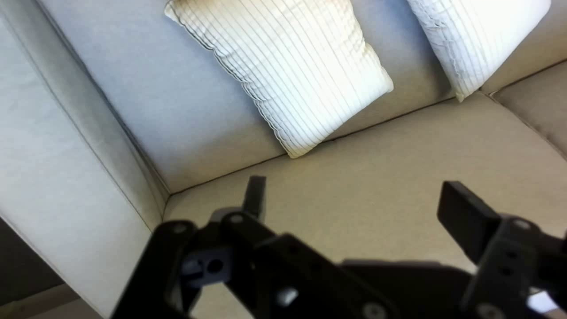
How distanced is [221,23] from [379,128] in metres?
0.492

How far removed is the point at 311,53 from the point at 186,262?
546 mm

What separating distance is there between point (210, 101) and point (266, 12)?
0.827 feet

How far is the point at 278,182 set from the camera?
0.769 meters

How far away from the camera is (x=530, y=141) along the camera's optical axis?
0.700m

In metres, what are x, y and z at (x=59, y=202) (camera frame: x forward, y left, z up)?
(0.657, 0.457, -0.087)

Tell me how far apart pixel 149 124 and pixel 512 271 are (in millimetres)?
735

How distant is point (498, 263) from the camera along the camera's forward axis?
0.088 meters

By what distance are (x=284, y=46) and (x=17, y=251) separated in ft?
4.973

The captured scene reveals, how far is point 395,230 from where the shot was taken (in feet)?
1.997

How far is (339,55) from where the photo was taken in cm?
60.6

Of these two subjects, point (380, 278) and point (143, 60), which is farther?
point (143, 60)

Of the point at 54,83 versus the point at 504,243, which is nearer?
the point at 504,243

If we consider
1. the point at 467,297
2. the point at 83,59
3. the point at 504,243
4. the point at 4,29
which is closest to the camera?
the point at 467,297

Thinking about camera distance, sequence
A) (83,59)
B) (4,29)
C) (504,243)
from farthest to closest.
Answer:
(83,59) > (4,29) > (504,243)

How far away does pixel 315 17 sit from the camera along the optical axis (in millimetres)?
559

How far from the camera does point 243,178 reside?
80.9 cm

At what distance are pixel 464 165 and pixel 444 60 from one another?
0.232m

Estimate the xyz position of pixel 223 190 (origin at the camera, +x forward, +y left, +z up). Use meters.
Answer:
(0.795, 0.154, -0.075)

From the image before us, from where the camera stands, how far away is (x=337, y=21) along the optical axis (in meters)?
0.573

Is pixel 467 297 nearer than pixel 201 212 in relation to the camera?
Yes

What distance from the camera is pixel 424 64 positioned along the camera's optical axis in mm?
796

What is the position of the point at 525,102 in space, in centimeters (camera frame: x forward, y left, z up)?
(83.0, -61.1, 14.6)
